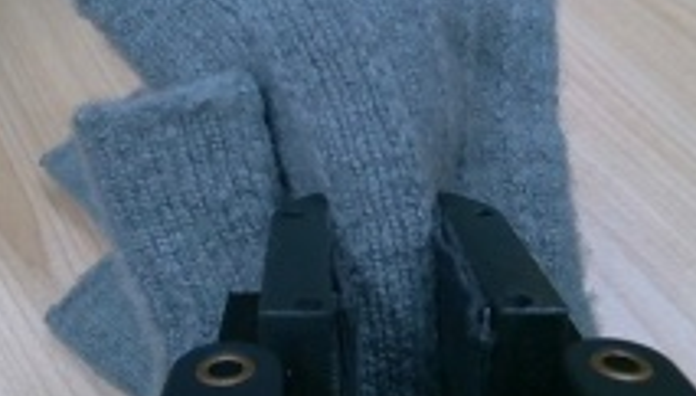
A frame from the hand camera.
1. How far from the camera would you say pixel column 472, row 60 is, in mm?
about 132 mm
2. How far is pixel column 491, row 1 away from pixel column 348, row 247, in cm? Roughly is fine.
about 6 cm
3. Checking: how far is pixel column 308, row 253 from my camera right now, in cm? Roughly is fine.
about 8 cm
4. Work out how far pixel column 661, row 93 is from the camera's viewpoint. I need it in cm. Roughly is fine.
about 23 cm
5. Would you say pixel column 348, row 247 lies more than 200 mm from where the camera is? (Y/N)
N
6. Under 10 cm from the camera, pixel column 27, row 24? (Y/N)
N
